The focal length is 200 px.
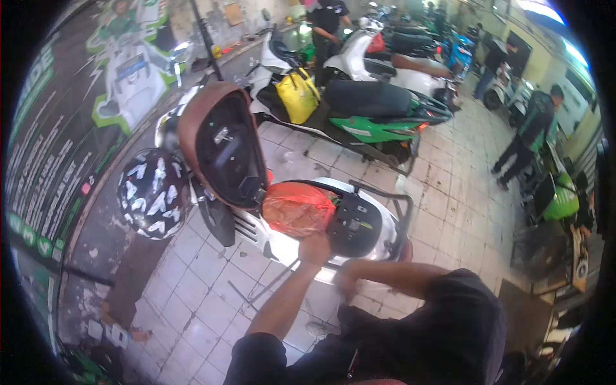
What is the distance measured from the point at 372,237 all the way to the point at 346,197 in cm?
19.8

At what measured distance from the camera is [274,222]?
80.0 cm

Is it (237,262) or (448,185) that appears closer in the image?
(237,262)

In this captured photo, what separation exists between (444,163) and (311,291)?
2.051 metres

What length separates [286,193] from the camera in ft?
2.773

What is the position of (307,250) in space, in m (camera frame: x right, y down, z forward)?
(-0.004, 0.165, 0.527)

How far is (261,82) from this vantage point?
1.372 m

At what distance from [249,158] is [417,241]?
4.631ft

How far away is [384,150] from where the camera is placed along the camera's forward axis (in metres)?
1.533

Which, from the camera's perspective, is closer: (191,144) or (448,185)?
(191,144)

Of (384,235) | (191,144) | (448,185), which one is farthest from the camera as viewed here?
(448,185)

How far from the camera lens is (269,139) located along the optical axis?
6.440 feet

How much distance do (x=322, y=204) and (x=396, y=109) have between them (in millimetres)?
897

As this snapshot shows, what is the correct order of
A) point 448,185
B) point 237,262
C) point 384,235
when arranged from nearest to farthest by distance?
point 384,235
point 237,262
point 448,185

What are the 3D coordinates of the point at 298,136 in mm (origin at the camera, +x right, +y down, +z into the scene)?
(-99, -548, 1951)

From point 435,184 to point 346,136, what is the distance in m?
1.091

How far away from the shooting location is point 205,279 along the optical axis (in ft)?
4.494

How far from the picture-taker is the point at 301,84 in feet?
4.728

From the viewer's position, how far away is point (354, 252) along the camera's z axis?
2.384 feet

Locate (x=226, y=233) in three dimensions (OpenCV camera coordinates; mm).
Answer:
(-458, 241, 1020)

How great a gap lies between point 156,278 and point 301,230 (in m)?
1.674

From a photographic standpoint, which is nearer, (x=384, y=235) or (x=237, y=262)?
(x=384, y=235)

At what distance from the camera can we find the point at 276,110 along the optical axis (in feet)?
5.553
